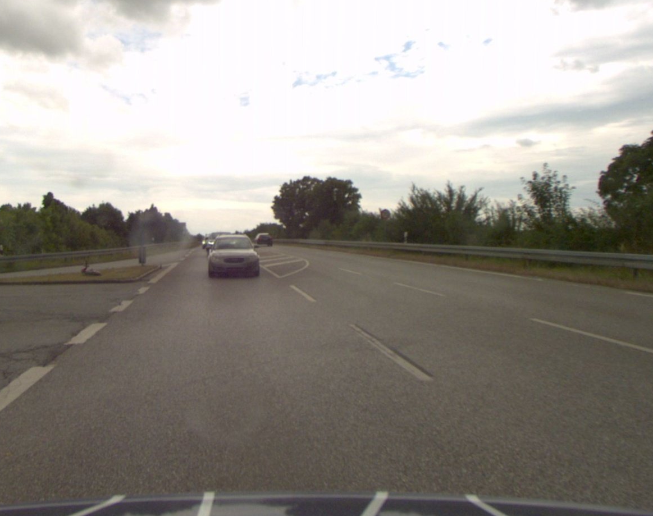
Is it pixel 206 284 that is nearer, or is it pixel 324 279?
pixel 206 284

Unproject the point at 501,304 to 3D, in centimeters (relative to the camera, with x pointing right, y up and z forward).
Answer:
(335, -92, 1163)

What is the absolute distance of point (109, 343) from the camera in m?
7.38

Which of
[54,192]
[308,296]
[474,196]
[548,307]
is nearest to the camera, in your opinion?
[548,307]

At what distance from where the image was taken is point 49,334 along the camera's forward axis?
7909 mm

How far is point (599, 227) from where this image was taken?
17.8 meters

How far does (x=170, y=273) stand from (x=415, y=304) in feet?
37.7

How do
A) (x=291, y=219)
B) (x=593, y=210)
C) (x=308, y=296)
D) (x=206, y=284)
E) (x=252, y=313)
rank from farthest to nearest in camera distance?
(x=291, y=219), (x=593, y=210), (x=206, y=284), (x=308, y=296), (x=252, y=313)

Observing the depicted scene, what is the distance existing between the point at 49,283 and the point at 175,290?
16.1 ft

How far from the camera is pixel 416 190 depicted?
29.9 metres

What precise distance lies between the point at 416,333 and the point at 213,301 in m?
5.30

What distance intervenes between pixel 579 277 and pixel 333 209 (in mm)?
51575

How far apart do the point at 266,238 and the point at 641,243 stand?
1716 inches

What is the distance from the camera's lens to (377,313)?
10342 mm

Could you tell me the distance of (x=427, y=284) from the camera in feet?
50.7

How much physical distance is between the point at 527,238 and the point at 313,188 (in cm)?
4997

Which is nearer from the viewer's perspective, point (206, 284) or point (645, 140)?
point (206, 284)

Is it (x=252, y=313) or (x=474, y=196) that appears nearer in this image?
(x=252, y=313)

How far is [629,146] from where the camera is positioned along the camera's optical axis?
150 ft

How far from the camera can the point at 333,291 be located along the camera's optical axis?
1400cm

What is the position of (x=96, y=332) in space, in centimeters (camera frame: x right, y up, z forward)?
(-399, -130, 823)

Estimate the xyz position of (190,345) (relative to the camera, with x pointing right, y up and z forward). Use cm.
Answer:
(-208, -130, 740)

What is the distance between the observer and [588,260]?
49.4 feet
